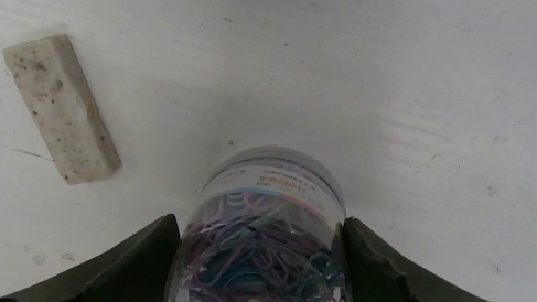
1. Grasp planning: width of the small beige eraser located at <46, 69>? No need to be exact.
2 cm
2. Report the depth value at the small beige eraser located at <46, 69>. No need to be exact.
15 cm
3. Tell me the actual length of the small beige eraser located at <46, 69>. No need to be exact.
5 cm
